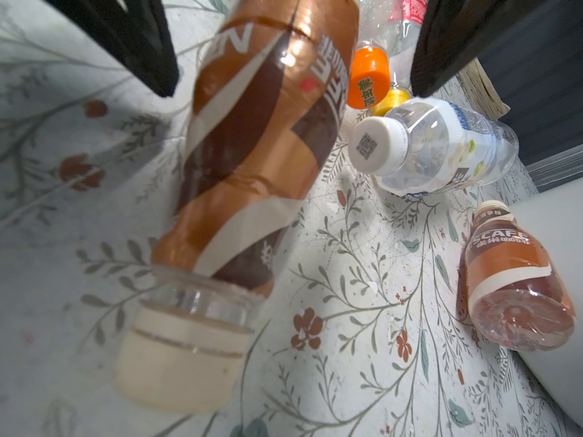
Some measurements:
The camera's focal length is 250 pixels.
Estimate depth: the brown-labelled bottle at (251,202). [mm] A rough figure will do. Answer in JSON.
{"estimate_mm": 73}
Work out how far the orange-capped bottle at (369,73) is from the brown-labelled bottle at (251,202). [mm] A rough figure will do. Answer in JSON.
{"estimate_mm": 120}
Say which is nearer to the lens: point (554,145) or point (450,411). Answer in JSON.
{"estimate": "point (450,411)"}
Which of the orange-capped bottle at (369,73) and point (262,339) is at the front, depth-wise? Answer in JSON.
{"estimate": "point (262,339)"}
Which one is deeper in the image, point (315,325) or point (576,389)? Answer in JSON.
{"estimate": "point (576,389)"}
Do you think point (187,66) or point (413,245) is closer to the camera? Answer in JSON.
{"estimate": "point (187,66)"}
